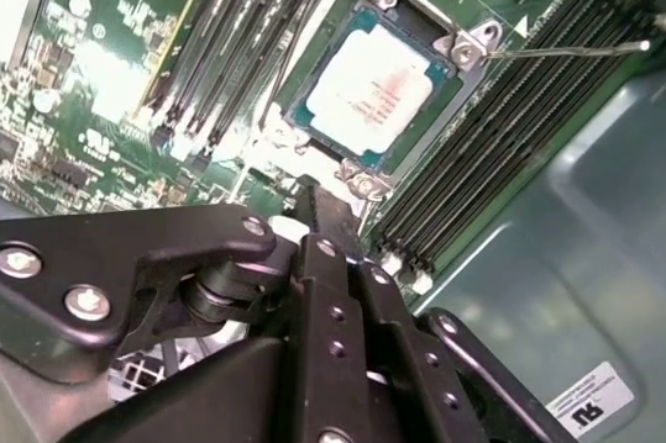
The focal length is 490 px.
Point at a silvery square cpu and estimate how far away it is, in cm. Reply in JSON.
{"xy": [383, 80], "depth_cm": 20.6}
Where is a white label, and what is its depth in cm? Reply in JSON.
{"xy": [587, 400], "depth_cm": 15.6}
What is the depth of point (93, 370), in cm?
7.3
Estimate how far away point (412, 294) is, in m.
0.271
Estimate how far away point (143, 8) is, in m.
0.201
